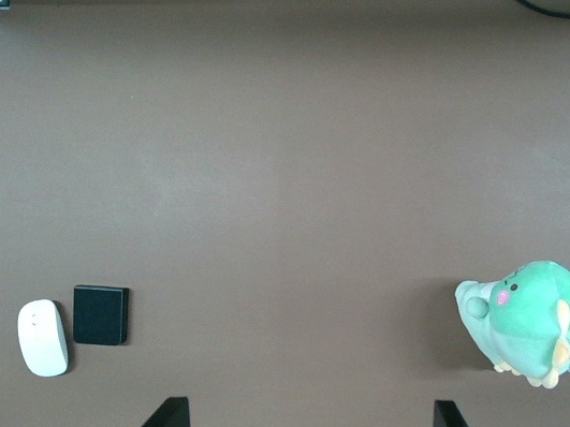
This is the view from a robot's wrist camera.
Question: right of the claw: the toy? Write 1 for yes and 0 for no.
Answer: 1

Question: Ignoring left-right and up-down, how far ahead of the fingers along the gripper's pointing direction is the toy? Report lengths in millimeters. No need to be exact.
Answer: roughly 249 mm

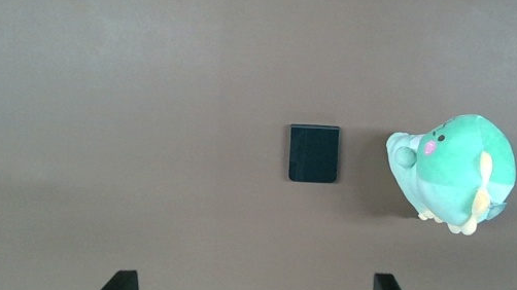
Question: right of the claw: the toy? Write 1 for yes and 0 for no.
Answer: 1

Question: Ignoring left-right and up-down, how far ahead of the fingers along the gripper's pointing direction is the toy? Report lengths in millimeters. No need to be exact.
Answer: roughly 255 mm

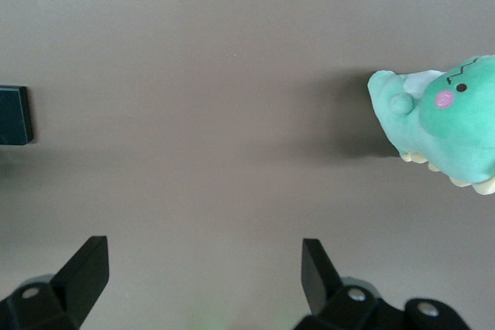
Question: right of the claw: the toy at (439, 116)? Write 1 for yes and 0 for no.
Answer: 1

Question: Ignoring left-right and up-down, how far ahead of the fingers along the gripper's pointing direction is the toy at (439, 116)? Report lengths in millimeters. No need to be exact.
Answer: roughly 159 mm

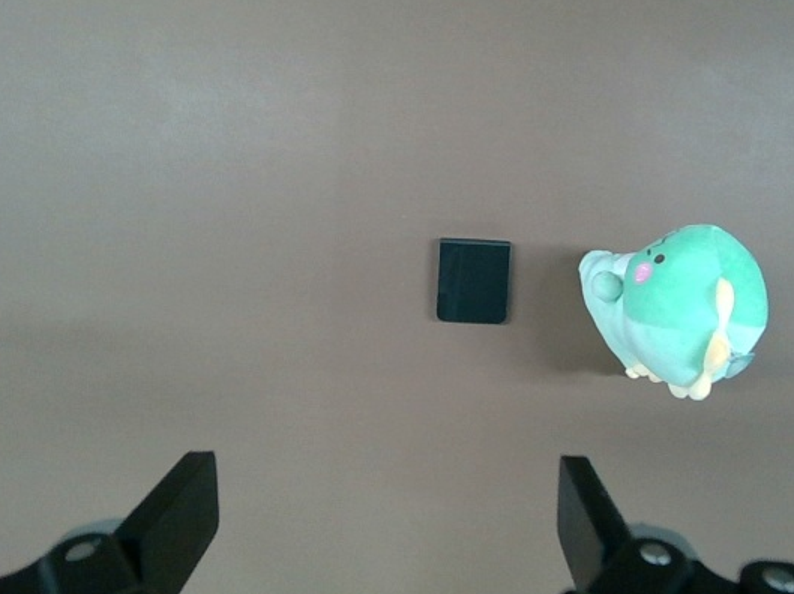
Question: right of the claw: the toy? Write 1 for yes and 0 for no.
Answer: 1

Question: Ignoring left-right and up-down, how far ahead of the fingers along the gripper's pointing direction is the toy? Report lengths in millimeters. No need to be exact.
Answer: roughly 255 mm

